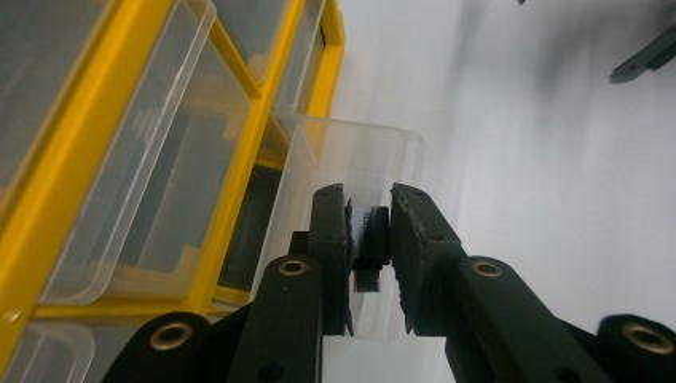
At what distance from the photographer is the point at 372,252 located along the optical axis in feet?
0.302

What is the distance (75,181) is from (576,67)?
383mm

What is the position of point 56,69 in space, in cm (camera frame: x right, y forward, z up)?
(-8.1, 9.9, 3.5)

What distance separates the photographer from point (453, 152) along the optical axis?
30.7 centimetres

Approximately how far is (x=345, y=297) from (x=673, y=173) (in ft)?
1.097

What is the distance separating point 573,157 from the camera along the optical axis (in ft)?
0.956

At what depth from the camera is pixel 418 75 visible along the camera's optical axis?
1.104ft

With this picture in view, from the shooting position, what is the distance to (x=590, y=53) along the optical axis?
319 millimetres

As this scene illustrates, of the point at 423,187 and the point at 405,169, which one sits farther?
the point at 423,187

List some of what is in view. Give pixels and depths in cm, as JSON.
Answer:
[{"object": "pulled-out drawer", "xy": [351, 150], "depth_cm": 23.0}]

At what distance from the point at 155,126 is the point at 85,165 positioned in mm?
26

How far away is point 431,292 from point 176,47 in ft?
0.399

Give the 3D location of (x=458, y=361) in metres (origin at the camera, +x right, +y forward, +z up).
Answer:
(0.024, 0.068, -0.034)

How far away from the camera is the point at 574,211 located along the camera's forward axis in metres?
0.277

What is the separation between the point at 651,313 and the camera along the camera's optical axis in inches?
9.78

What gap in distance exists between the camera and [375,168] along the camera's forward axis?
0.228m

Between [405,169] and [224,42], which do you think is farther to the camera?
[405,169]

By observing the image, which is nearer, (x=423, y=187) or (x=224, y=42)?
(x=224, y=42)
